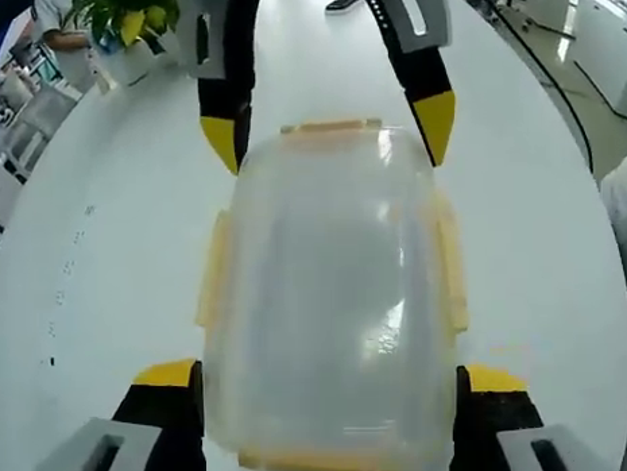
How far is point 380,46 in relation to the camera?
33.8 cm

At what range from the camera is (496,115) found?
235mm

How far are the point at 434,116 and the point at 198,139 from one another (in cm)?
28.0

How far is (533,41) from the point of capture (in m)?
1.546

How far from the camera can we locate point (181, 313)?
208 millimetres

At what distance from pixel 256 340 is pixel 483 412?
4.76 inches

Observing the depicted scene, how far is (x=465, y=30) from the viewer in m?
0.338

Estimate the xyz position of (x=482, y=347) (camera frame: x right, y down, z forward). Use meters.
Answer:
(0.107, 0.073, 0.150)

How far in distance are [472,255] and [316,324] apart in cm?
12.0

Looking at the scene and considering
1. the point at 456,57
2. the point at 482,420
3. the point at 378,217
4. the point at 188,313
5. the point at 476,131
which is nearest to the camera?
the point at 482,420

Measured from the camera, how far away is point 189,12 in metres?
0.096

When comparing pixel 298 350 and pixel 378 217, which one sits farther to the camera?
pixel 378 217

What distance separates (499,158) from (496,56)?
23.1 cm

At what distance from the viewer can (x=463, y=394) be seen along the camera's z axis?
74 millimetres

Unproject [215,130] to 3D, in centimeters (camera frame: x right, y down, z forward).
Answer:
(-5.5, -5.7, 14.4)

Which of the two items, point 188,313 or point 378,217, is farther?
point 188,313

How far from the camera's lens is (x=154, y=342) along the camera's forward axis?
0.658 ft

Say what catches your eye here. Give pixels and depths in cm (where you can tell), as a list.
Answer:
- white table (107, 278): 24.5 cm
- clear plastic container (331, 290)
- potted plant (134, 8)
